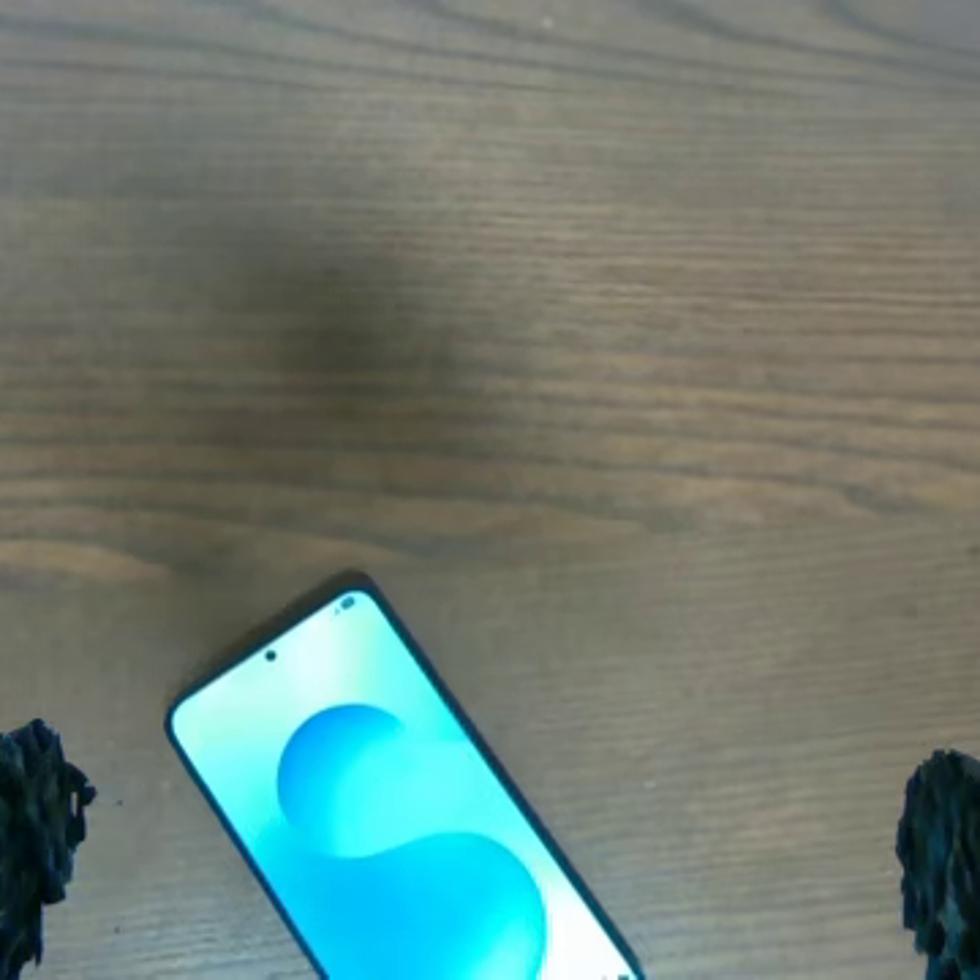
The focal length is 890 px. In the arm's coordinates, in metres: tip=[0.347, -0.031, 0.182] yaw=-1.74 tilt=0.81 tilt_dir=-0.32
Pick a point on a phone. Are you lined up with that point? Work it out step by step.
Phone: pixel (396, 834)
Where the gripper would land if lowered vertically: (388, 801)
Error right in the image ≈ 0.003 m
Error up in the image ≈ -0.009 m
Image right, in the arm's axes = (cos(yaw), sin(yaw)) = (cos(-1.74), sin(-1.74)) = (-0.168, -0.986)
Image up, in the arm's axes = (-sin(yaw), cos(yaw)) = (0.986, -0.168)
Move = error right · image right + error up · image up = 0.003 · (-0.168, -0.986) + (-0.009) · (0.986, -0.168) = (-0.009, -0.001) m
New position = tip + move = (0.347, -0.031) + (-0.009, -0.001) = (0.338, -0.032) m
Length of the move = √((-0.009)² + (-0.001)²) = 0.009 m
Lined up (within 0.02 m)? 0.009 < 0.02, so yes
